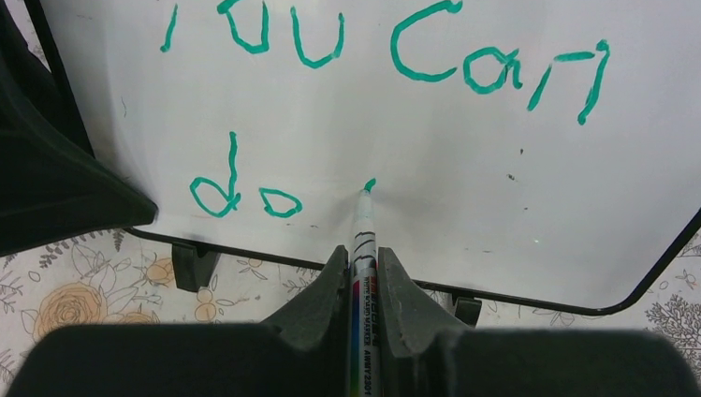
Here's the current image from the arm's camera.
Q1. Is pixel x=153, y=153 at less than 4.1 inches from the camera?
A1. no

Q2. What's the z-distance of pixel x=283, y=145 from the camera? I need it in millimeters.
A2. Estimated at 193 millimeters.

